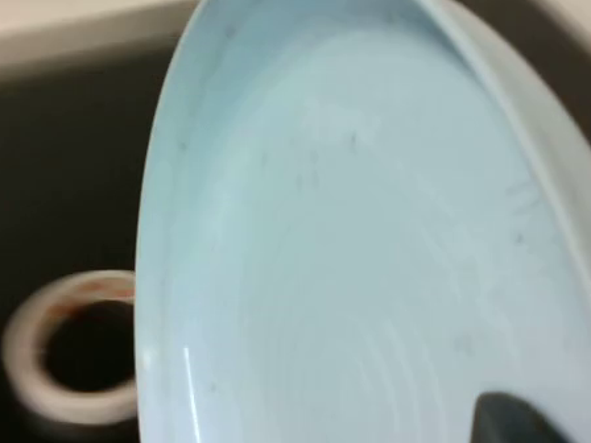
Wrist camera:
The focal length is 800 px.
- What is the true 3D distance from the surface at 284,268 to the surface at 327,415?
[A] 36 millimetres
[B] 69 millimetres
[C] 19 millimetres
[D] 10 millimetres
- A
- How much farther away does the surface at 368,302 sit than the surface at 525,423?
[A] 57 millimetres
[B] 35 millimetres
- A
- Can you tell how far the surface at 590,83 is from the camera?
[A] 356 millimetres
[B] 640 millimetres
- B
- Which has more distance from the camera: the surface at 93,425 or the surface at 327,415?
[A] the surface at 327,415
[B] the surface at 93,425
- B
